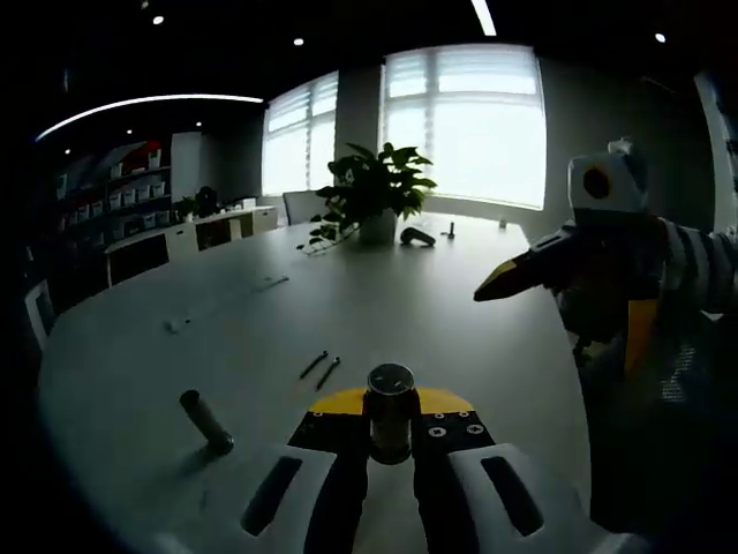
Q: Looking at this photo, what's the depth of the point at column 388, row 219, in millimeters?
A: The depth is 821 millimeters.
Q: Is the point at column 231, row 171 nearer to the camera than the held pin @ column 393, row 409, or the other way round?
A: I'd say the held pin @ column 393, row 409.
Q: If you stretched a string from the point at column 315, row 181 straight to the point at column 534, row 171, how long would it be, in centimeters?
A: About 274.9 centimeters, straight-line.
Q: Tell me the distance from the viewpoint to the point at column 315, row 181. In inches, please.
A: Looks like 123.4 inches.
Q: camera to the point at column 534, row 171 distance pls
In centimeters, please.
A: Close to 181.4 centimeters.
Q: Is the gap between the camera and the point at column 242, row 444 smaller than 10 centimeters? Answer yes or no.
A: No.
